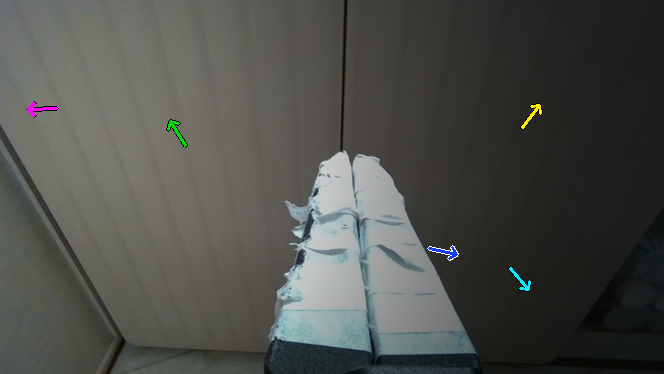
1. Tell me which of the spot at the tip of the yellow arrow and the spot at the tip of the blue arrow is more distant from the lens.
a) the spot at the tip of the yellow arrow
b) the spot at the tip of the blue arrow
b
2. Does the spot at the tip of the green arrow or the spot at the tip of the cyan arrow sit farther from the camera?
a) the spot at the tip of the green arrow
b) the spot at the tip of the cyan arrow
b
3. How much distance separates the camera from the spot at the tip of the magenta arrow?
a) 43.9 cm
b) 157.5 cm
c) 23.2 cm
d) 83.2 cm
a
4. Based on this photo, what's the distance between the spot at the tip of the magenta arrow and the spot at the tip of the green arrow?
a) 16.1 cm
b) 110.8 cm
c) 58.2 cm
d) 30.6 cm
a
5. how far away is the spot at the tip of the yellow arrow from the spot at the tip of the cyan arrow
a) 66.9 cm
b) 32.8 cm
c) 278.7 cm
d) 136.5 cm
b
